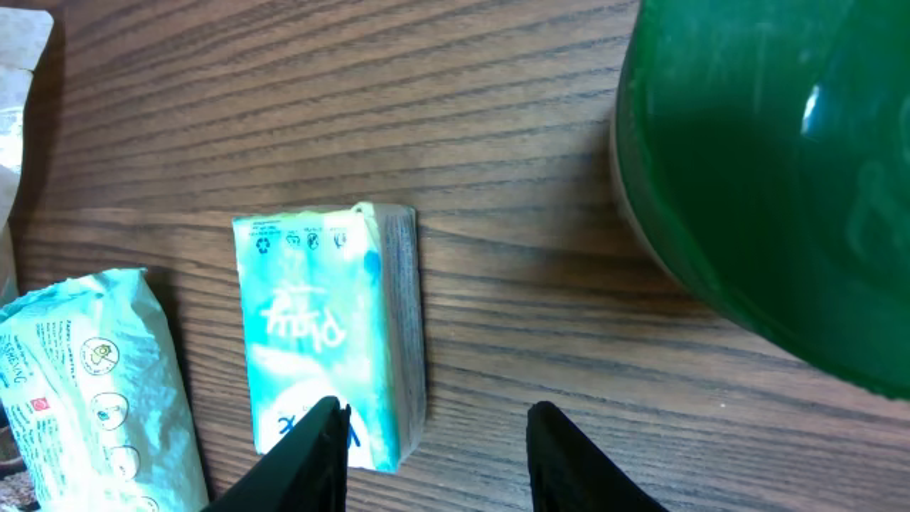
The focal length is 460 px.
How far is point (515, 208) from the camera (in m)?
0.136
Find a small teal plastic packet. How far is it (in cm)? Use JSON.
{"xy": [327, 262], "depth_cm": 12.2}
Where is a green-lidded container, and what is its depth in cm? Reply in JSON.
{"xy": [762, 115], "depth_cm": 4.5}
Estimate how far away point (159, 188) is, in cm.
17.9
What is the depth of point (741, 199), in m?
0.046
